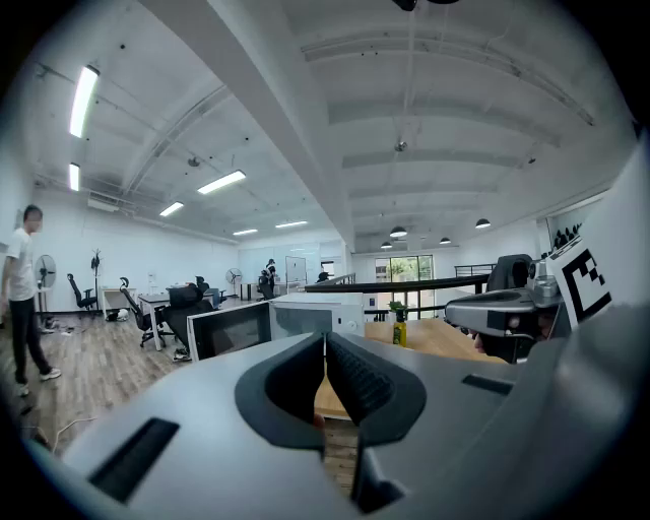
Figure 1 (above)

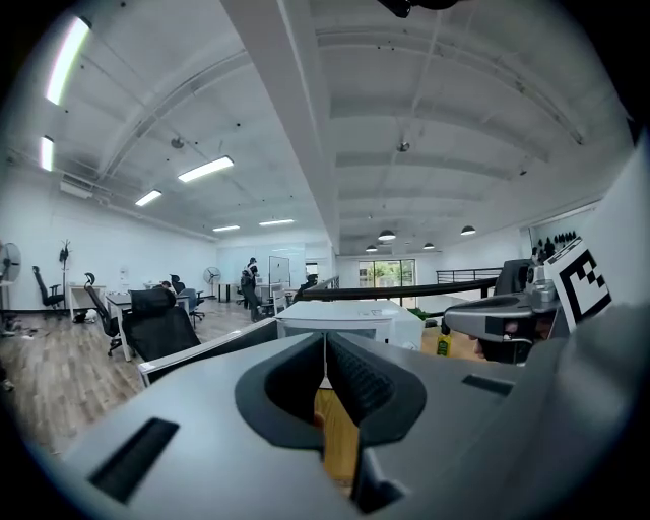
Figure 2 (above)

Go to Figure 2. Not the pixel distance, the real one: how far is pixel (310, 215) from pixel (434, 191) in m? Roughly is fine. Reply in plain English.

Around 5.3 m.

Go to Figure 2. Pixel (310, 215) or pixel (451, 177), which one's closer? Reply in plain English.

The nearer one is pixel (451, 177).

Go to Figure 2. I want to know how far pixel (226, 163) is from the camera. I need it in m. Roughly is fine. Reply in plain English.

Around 2.1 m.

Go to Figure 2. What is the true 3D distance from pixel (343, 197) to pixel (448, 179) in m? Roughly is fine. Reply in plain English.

Somewhere around 3.8 m.

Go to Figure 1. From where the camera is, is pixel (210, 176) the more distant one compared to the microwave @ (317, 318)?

Yes

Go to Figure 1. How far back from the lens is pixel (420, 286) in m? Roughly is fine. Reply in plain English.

Close to 1.3 m.

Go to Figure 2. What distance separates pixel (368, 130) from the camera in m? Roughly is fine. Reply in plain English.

Approximately 2.7 m.

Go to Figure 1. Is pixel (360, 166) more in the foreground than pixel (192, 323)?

No

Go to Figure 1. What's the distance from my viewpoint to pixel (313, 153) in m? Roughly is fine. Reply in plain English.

1.5 m from the camera.

